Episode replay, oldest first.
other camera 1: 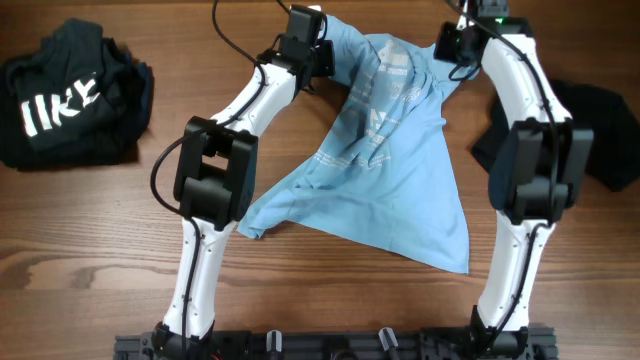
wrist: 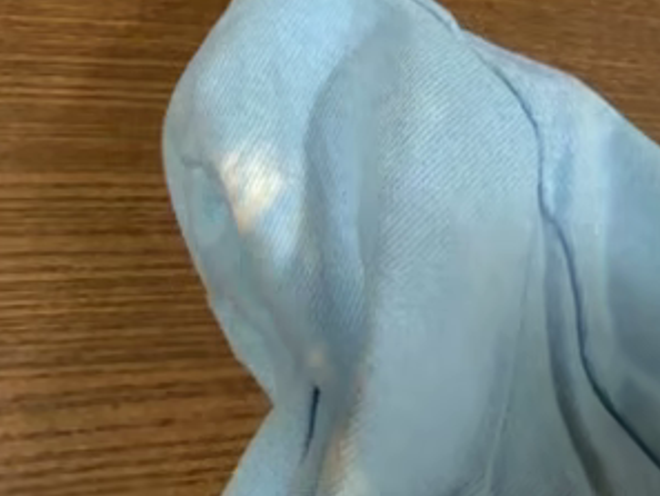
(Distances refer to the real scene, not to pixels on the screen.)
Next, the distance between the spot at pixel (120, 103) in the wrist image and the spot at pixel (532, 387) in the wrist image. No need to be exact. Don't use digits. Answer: Four inches.
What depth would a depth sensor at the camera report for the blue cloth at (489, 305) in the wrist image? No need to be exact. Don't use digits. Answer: Six inches.
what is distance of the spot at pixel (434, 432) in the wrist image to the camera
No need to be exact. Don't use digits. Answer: Five inches.
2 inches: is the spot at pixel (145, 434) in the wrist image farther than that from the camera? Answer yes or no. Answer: Yes.
